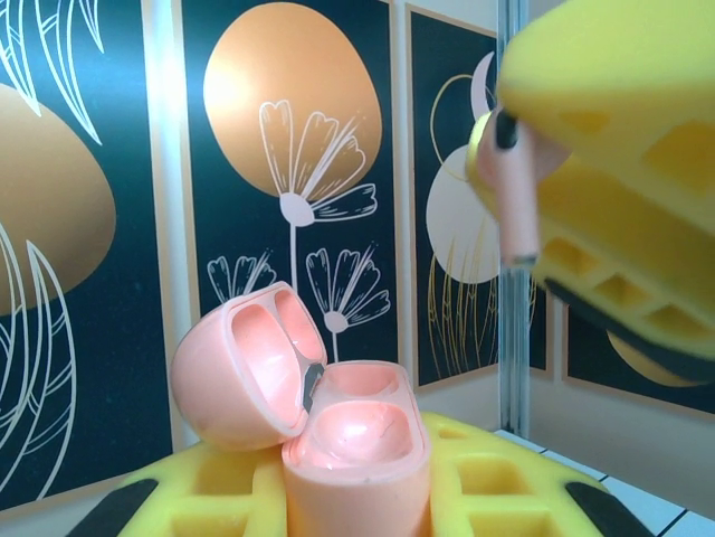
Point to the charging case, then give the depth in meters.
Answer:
[358,448], 0.067 meters

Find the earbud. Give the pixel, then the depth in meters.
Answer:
(512, 185), 0.065 meters

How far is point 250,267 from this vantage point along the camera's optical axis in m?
0.570

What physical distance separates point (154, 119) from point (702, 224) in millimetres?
542

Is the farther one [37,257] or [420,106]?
[420,106]

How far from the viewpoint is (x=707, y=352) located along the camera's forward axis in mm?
83

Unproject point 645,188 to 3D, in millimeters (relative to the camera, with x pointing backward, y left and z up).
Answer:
(-62, -41, 12)

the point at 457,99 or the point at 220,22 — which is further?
the point at 457,99

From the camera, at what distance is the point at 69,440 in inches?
18.41

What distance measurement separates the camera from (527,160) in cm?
6.6

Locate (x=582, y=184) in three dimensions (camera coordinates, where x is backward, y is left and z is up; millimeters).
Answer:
(-83, -43, 16)

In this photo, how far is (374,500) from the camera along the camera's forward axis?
0.185ft

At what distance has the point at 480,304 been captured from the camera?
2.704ft

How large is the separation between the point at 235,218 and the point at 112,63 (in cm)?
21.0

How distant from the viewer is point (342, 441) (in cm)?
6.7

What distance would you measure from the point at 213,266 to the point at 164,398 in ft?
0.545

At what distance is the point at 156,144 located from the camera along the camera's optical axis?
0.499 metres

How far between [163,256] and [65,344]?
134mm

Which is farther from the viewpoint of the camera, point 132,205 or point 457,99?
point 457,99
